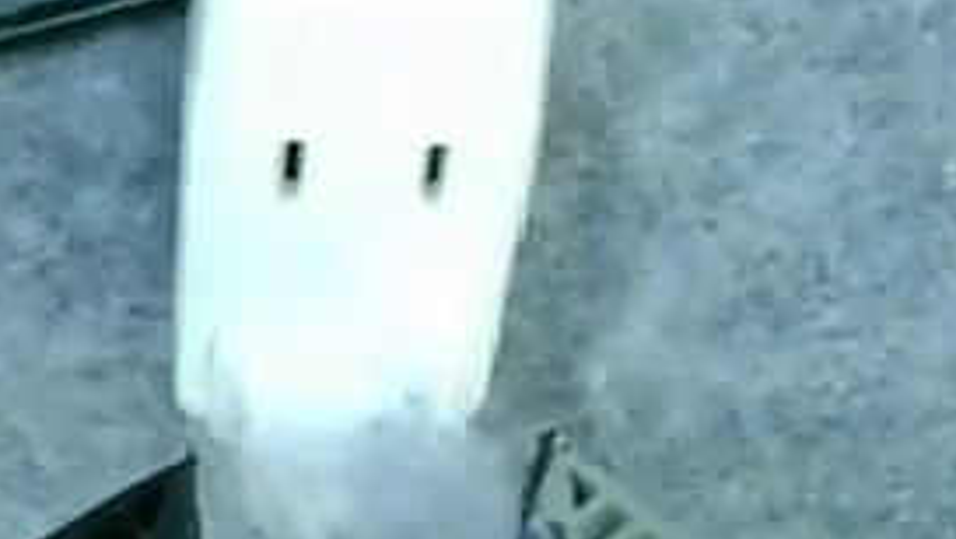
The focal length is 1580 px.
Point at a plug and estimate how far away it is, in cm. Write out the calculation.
Position in the image: (372, 19)
Opposite edges: (186, 106), (535, 135)
Size in pixels = √((535 − 186)² + (135 − 106)²) = 350 px
True size ≈ 3.0 cm
Depth = focal length × true size / size in pixels = 1580 × 3.0 / 350 = 13.5 cm
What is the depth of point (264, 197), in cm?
13.9
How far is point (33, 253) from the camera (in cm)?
16.1
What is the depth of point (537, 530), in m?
0.123
